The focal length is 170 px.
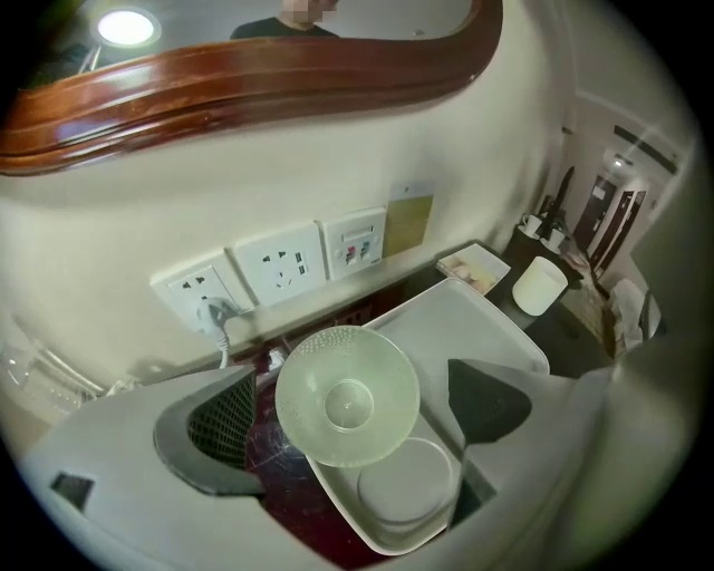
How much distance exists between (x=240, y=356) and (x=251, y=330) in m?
0.043

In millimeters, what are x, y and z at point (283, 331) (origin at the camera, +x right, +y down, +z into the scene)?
(-106, 75, 243)

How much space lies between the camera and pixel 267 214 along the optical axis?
14.4 cm

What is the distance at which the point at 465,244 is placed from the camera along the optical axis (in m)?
0.423

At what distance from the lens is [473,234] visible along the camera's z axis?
16.62 inches

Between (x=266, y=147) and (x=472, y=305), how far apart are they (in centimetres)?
34.6

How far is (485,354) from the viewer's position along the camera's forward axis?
19.1cm

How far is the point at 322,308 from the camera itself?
10.47 inches

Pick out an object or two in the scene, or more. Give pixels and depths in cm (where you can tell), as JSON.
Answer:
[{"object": "cream wall", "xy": [334, 167], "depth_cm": 14.8}, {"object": "glass cup", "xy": [348, 396]}]

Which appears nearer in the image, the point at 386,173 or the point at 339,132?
the point at 339,132

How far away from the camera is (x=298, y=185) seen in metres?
0.143

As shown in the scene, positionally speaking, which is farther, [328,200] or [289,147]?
[328,200]

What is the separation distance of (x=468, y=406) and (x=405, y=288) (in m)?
0.246

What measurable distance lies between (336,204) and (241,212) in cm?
9.7

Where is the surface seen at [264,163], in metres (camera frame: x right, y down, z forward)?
(-0.074, -0.102, 0.115)

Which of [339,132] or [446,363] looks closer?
[339,132]

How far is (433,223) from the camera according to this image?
0.947ft

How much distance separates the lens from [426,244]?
1.045 feet
